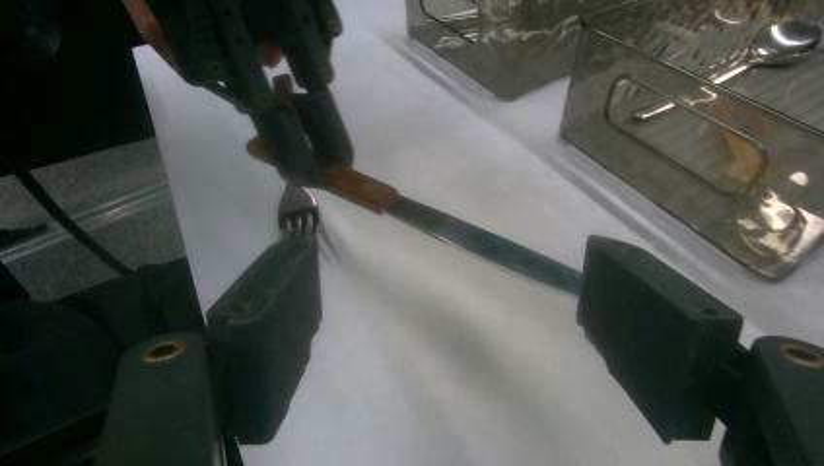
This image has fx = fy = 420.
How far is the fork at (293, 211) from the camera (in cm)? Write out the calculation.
Actual span ≈ 2.4 cm
Edge pixels: (278, 211), (317, 211)
Span in pixels = 317 − 278 = 39 px
Depth = focal length × actual span ÷ span in pixels = 420 × 2.4 ÷ 39 = 25.8 cm
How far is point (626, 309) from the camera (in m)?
0.082
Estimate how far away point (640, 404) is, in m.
0.079
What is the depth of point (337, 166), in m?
0.207
